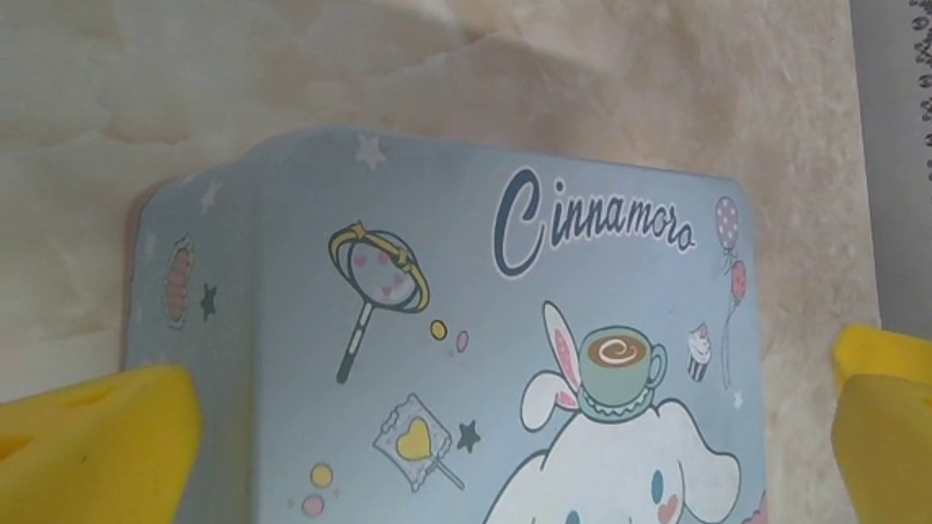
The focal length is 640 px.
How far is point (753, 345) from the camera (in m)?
0.211
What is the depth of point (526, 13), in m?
0.263
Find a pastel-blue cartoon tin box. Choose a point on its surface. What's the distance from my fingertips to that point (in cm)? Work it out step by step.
Where the fingertips would meet: pixel (516, 402), depth ≈ 9.4 cm
Pastel-blue cartoon tin box: pixel (454, 350), depth ≈ 12.0 cm
Forward = object depth - fingertip depth = 12.0 - 9.4 = 2.6 cm
Right of the fingertips ≈ -1.1 cm
Down from the fingertips ≈ 0.0 cm
Straight-line distance = sqrt(forward^2 + right^2 + down^2) = sqrt(2.6^2 + (-1.1)^2 + 0.0^2) = 2.8 cm
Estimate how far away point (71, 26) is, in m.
0.146
